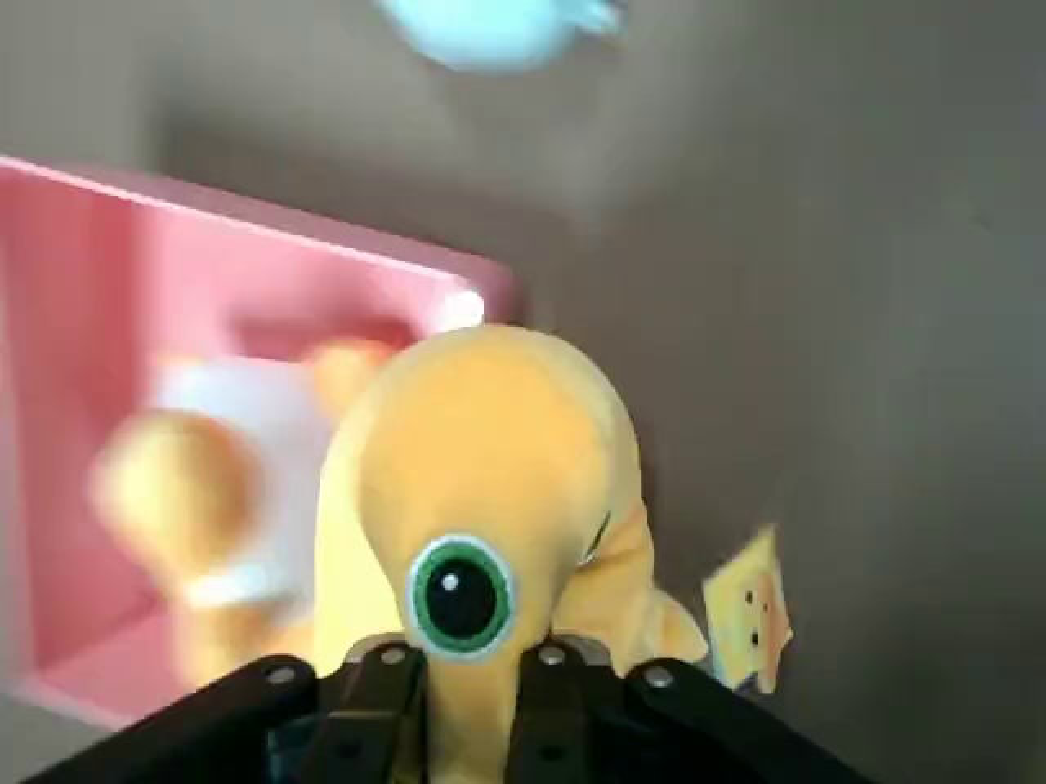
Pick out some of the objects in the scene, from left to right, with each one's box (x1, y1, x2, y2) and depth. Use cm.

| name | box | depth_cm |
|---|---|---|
| pink plastic bin | [0, 157, 516, 727] | 35.0 |
| yellow cheese toy | [703, 526, 793, 694] | 38.5 |

